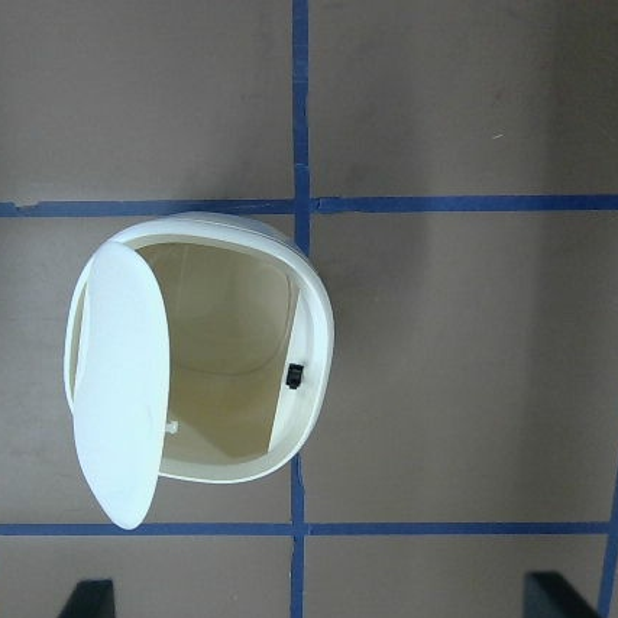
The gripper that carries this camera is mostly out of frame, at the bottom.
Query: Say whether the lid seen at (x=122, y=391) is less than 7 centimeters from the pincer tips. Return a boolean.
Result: False
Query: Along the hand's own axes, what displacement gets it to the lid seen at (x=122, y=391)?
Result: 7.1 centimeters left / 3.0 centimeters up / 11.8 centimeters forward
